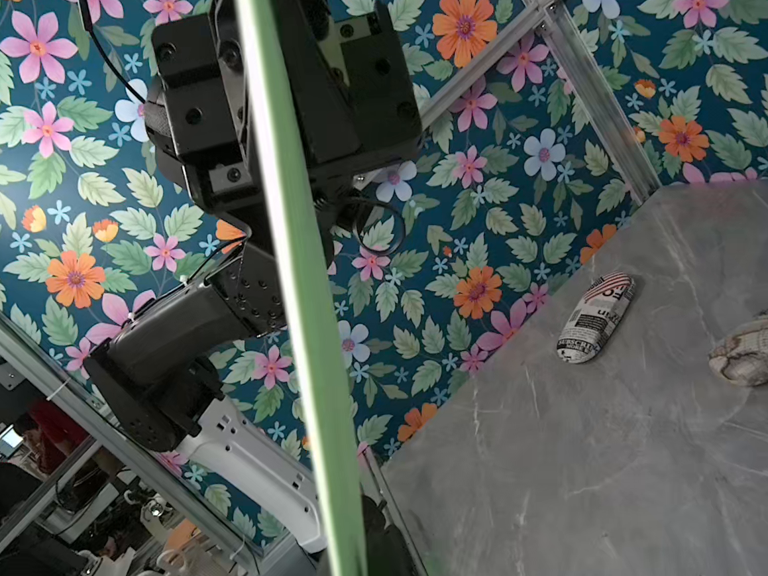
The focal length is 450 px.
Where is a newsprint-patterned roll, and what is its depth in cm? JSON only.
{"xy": [596, 316], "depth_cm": 64.7}
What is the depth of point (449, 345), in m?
0.893
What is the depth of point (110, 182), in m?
0.725
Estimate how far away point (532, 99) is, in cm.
82.9
